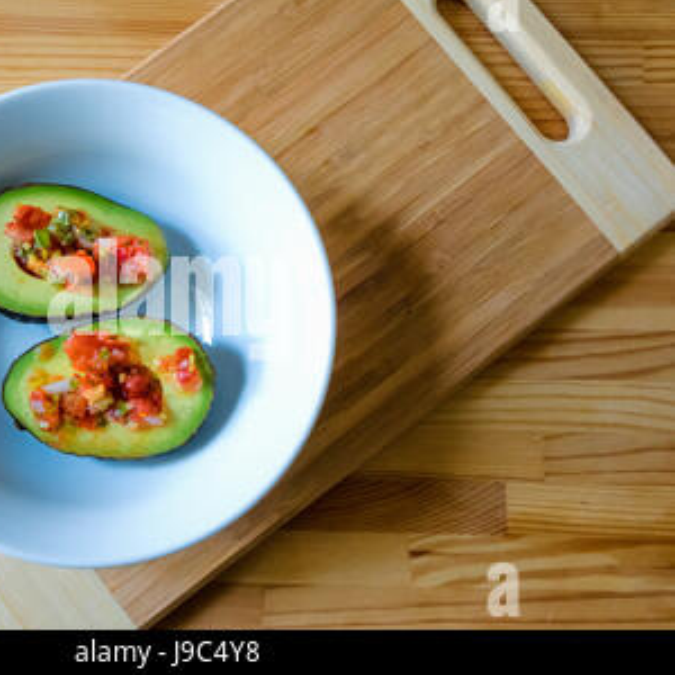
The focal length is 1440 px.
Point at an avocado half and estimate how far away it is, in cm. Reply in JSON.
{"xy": [115, 433], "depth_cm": 64.3}
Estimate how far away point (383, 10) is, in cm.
69.4
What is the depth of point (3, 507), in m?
0.625
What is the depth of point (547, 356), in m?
0.706
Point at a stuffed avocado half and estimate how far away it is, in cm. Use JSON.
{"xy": [113, 390], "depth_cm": 64.3}
